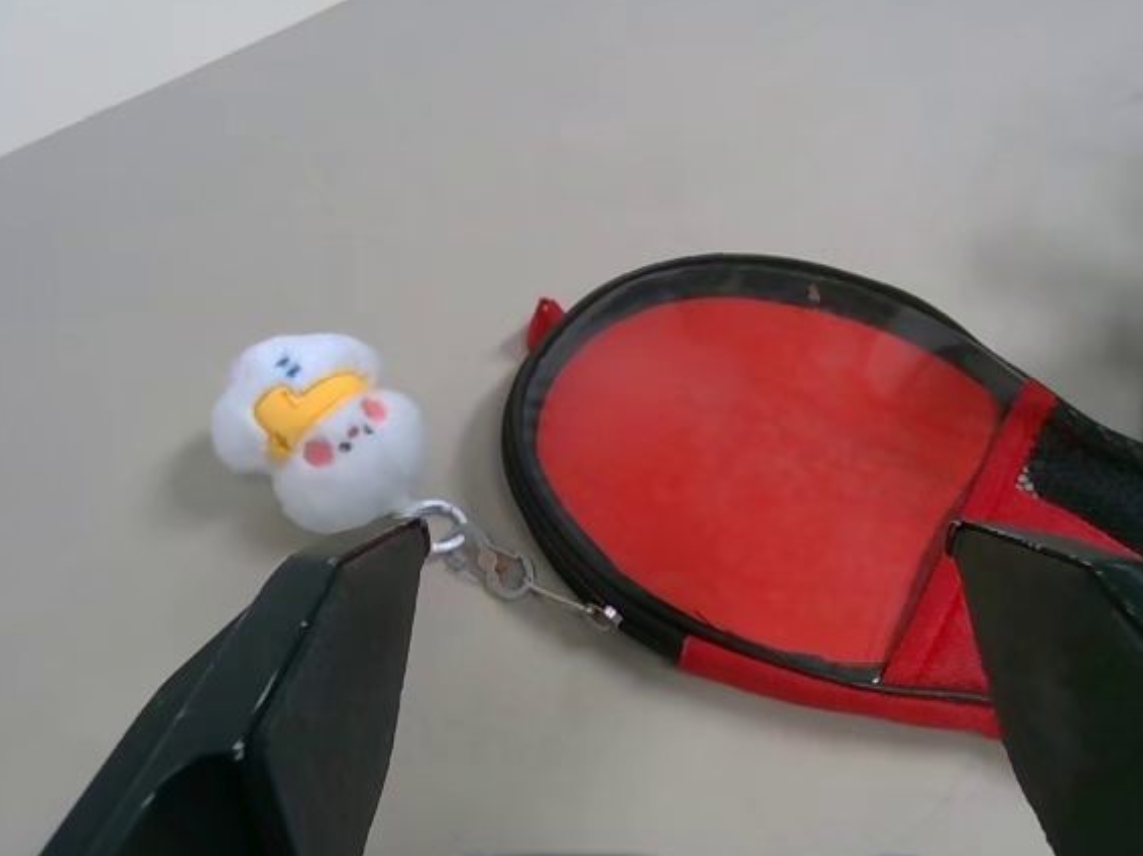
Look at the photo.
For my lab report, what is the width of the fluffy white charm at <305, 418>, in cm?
Approximately 5.9 centimetres.
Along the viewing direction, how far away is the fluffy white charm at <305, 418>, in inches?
Approximately 7.9 inches.
